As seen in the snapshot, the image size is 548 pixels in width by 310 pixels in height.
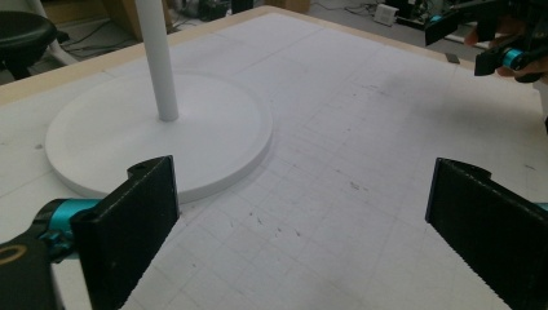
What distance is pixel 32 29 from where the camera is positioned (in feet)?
3.075

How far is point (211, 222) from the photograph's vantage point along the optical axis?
20.7 centimetres

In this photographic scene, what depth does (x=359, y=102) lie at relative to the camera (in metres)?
0.357

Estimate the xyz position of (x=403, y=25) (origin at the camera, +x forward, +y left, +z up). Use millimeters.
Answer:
(2925, -1360, 1366)

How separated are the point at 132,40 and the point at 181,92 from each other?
2.033 m

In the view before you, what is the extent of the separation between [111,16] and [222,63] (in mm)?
2275

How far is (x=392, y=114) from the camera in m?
0.343

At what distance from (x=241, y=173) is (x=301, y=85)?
187 millimetres

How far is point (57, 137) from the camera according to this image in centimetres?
24.4

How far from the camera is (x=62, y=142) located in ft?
0.784

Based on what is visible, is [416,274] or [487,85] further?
[487,85]

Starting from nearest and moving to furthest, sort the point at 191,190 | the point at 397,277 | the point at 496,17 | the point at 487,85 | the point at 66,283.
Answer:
the point at 66,283 < the point at 397,277 < the point at 191,190 < the point at 496,17 < the point at 487,85

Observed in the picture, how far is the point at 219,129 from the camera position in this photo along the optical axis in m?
0.273

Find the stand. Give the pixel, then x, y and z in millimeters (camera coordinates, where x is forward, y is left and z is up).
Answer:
[213, 129], at (272, 58, 25)

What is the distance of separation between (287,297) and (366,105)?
0.851ft

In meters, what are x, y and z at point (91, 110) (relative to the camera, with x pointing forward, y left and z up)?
(0.276, 0.182, 0.044)

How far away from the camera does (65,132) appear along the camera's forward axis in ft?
0.818

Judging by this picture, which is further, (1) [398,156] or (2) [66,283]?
(1) [398,156]
